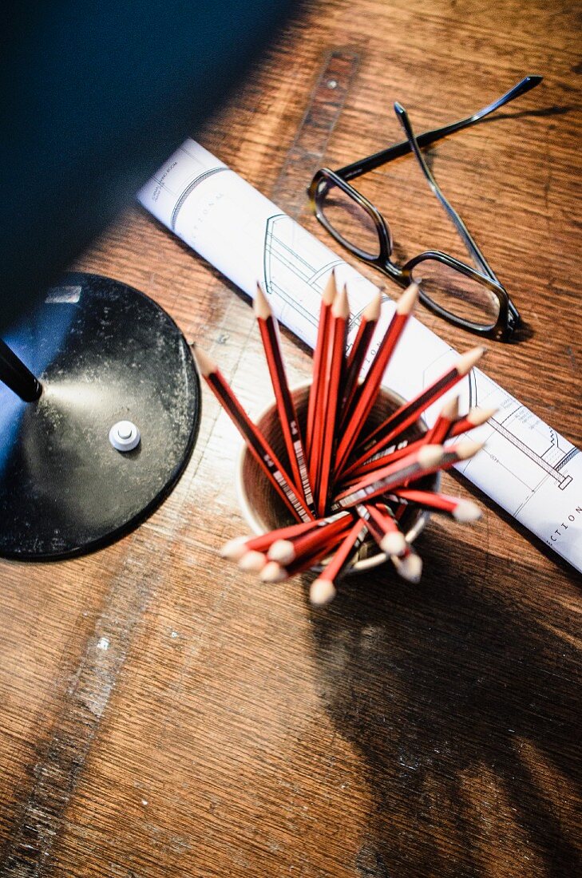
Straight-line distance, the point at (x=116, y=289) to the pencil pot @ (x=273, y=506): 7.1 inches.
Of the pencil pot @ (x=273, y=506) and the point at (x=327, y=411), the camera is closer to the point at (x=327, y=411).
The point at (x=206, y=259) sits 18.8 inches from the camera.
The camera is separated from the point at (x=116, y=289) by 18.1 inches.
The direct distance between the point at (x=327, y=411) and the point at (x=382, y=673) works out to 6.6 inches.
